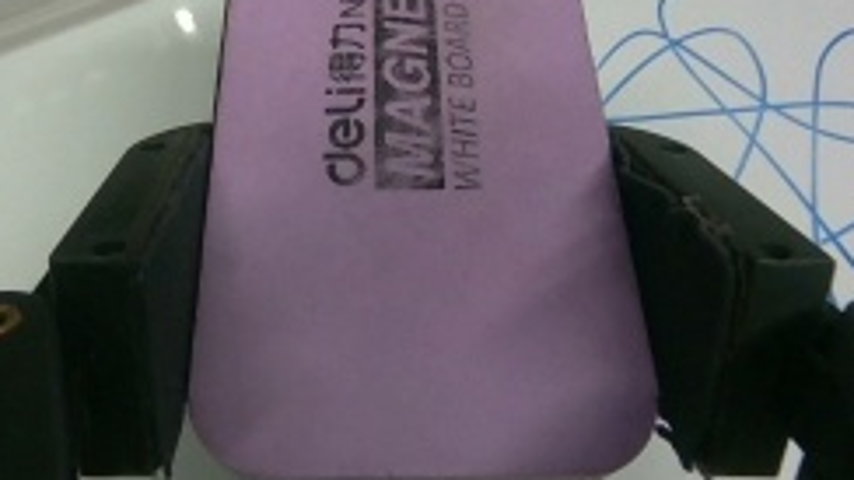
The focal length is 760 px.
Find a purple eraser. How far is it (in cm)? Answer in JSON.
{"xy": [421, 359], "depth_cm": 7.8}
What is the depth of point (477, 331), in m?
0.079
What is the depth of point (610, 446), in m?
0.075
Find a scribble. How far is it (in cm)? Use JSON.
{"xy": [684, 78], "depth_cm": 19.0}
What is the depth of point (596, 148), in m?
0.087
